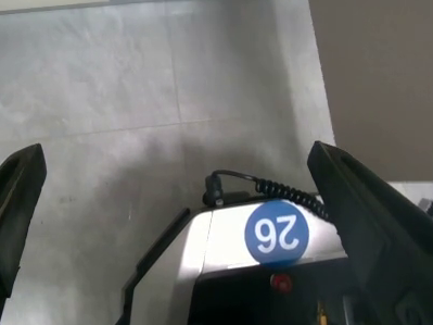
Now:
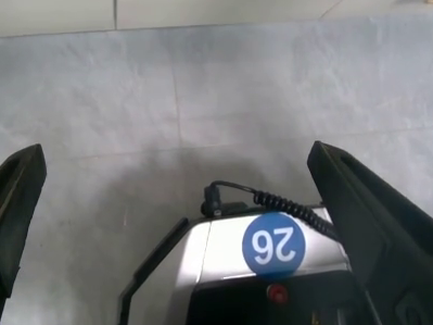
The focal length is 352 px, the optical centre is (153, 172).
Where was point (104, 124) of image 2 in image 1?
[102, 100]
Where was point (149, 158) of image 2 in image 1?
[148, 133]
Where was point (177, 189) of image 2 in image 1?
[177, 164]
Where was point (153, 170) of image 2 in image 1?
[152, 145]
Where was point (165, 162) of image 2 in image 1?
[165, 138]
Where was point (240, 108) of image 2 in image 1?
[239, 81]
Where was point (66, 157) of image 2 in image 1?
[65, 134]
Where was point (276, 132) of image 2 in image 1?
[276, 105]
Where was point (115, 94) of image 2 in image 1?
[112, 69]
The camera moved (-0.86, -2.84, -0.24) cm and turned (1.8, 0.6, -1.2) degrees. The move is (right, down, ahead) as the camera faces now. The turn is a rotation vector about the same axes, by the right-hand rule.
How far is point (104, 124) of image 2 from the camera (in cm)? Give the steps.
In image 1: (102, 100)
Lens distortion: small
Without the rotation = (102, 100) rotated by (-1.8, -0.6, 1.2) degrees = (100, 110)
Disparity in y = 110 - 124 = -14 px
Pixels from centre = 110 - 172 = -62 px
Depth = (focal length * move down - pixels from centre * move ahead) / disparity = (352 * (-2.84) - (-62) * (-0.24)) / (-14) = (-999.68 - 14.88) / (-14) = -1014.56 / (-14) = 72.5 cm
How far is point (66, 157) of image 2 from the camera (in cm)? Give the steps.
In image 1: (65, 134)
Lens distortion: small
Without the rotation = (65, 134) rotated by (-1.8, -0.6, 1.2) degrees = (62, 143)
Disparity in y = 143 - 157 = -14 px
Pixels from centre = 143 - 172 = -29 px
Depth = (focal length * move down - pixels from centre * move ahead) / disparity = (352 * (-2.84) - (-29) * (-0.24)) / (-14) = (-999.68 - 6.96) / (-14) = -1006.64 / (-14) = 71.9 cm
